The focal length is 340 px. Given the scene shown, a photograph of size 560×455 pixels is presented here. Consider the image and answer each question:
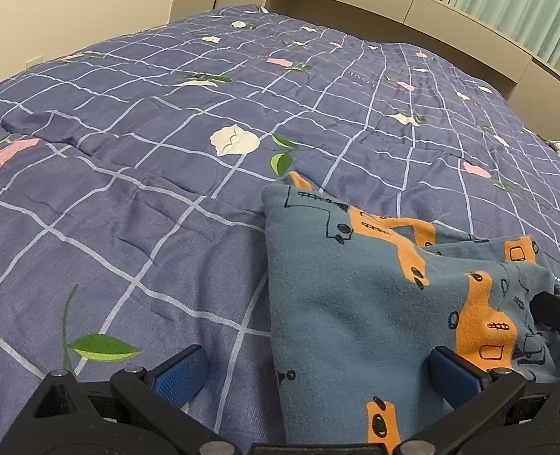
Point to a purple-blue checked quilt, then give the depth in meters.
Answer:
[131, 210], 0.205 meters

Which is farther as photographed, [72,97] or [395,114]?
[395,114]

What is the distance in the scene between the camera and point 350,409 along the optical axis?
0.10 m

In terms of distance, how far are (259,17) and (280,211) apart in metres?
1.01

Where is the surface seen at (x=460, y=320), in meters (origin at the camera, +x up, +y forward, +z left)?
(-0.040, 0.134, -0.080)

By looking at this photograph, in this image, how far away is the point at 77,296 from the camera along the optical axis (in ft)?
0.48

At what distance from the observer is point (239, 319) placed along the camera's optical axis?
15.8 centimetres

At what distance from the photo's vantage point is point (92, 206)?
196mm

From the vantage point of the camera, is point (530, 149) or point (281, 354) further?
point (530, 149)

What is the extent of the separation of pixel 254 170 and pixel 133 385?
0.20 m

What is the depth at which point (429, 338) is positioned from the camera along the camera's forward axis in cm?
12.8

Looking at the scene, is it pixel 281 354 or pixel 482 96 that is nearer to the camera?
pixel 281 354

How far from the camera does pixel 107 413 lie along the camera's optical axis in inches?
3.10

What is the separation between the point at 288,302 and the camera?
0.13 metres

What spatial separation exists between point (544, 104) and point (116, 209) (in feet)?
6.54

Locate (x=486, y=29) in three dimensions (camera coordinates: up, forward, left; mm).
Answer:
(1027, 1262, -959)

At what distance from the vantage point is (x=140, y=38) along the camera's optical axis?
1.695 ft

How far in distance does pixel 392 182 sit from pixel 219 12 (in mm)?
909
